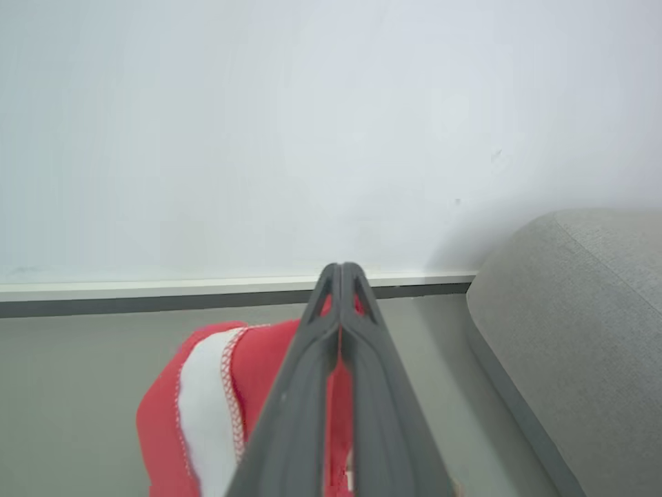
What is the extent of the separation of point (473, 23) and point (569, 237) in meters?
0.310

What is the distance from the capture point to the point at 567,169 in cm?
60.1

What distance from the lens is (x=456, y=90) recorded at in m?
0.461

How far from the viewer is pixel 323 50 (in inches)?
15.65

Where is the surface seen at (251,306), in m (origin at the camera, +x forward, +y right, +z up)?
(0.624, -0.148, -0.110)

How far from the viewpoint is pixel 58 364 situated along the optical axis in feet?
1.547

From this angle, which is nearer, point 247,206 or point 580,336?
point 580,336

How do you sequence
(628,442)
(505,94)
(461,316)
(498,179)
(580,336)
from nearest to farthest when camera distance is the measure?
(628,442), (580,336), (505,94), (498,179), (461,316)

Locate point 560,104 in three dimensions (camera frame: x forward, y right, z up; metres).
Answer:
(0.510, 0.358, 0.224)

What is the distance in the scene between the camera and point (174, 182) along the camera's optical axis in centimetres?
46.0

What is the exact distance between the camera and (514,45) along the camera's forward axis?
1.439 ft

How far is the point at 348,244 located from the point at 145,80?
37.5 centimetres

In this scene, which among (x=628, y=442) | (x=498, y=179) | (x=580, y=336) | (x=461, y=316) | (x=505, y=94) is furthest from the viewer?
(x=461, y=316)

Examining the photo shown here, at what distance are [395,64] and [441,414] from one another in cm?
53.1

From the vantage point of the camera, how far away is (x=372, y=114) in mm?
459

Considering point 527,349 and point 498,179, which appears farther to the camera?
point 498,179

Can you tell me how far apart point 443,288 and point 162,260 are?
558 mm

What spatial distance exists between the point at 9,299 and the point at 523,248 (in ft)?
2.601

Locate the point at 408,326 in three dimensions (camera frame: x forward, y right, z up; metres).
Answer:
(0.673, 0.160, -0.160)

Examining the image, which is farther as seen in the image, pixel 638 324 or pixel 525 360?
pixel 525 360

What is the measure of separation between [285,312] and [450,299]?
14.60 inches

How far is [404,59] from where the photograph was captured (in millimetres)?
422

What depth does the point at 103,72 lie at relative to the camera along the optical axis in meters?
0.363
